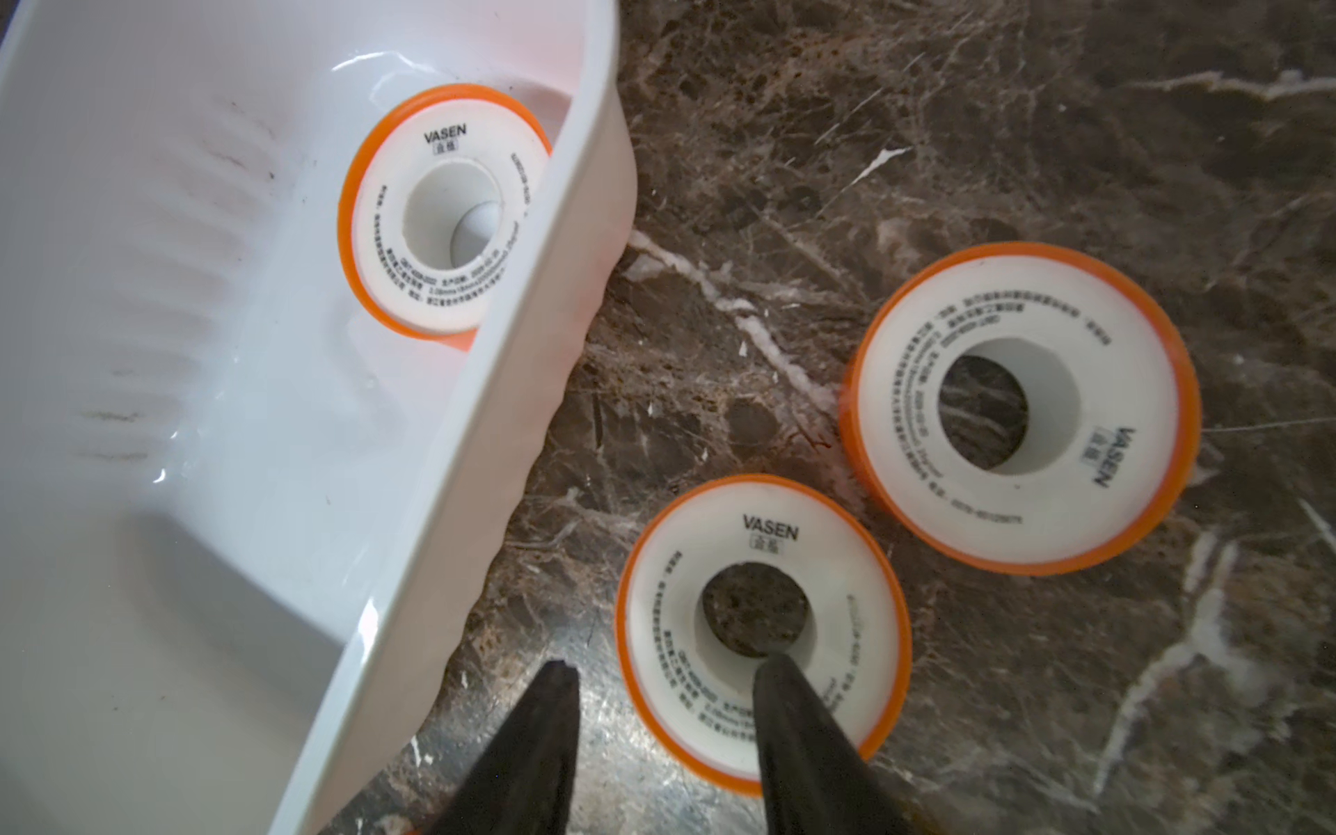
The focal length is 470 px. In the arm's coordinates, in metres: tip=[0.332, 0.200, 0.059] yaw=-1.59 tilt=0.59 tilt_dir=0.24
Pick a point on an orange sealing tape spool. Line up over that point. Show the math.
Orange sealing tape spool: pixel (447, 166)
Where the gripper would land: (686, 635)
Gap right in the picture ≈ -0.072 m
Gap up in the picture ≈ 0.125 m
Picture right, in the arm's axes = (cos(yaw), sin(yaw)) = (cos(-1.59), sin(-1.59)) = (-0.019, -1.000)
Picture up, in the arm's axes = (-sin(yaw), cos(yaw)) = (1.000, -0.019)
Move = gap right × picture right + gap up × picture up = -0.072 × (-0.019, -1.000) + 0.125 × (1.000, -0.019) = (0.126, 0.070) m
Goal = tip + move = (0.332, 0.200) + (0.126, 0.070) = (0.458, 0.270) m
Distance to move = √(0.126² + 0.070²) = 0.144 m
Lined up already (within 0.02 m)? 0.144 ≥ 0.02, so no
